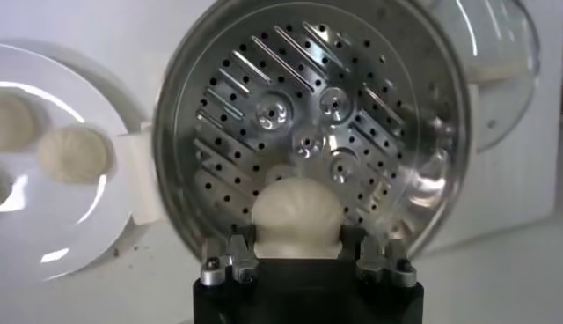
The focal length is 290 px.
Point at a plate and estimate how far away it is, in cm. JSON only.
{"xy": [63, 221], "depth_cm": 41.3}
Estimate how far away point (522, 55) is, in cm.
51.9
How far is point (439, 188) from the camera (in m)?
0.306
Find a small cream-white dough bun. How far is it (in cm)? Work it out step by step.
Location: (73, 154)
Edge pixels: (73, 126), (73, 183)
Apparent span = 183 - 126 = 57 px
Real span ~ 8.0 cm
Distance = focal length * real span / apparent span = 290 * 8.0 / 57 = 40.7 cm
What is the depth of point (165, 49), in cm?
39.9
